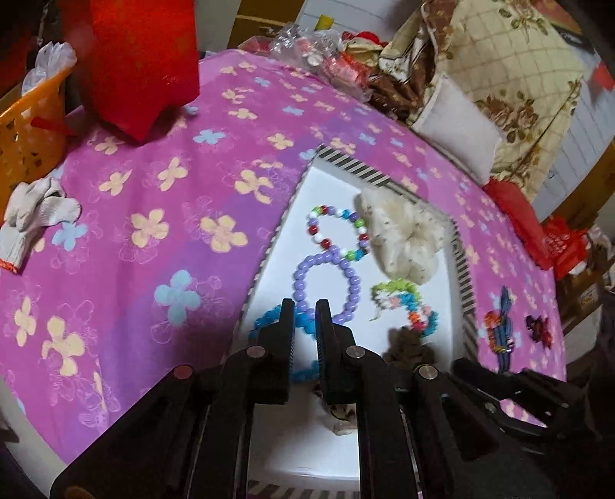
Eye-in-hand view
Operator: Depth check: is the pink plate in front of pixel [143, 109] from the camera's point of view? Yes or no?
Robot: not visible
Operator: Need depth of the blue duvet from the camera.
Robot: not in frame
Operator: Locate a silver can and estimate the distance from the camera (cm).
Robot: not in this picture
Operator: pixel [276, 49] vs pixel [476, 166], which is further away
Robot: pixel [476, 166]
Operator: Does the photo show a white pillow? Yes or no?
Robot: yes
Operator: Tell me how far into the scene pixel [274, 237] sits, measured from the camera.
Robot: 21.1 cm
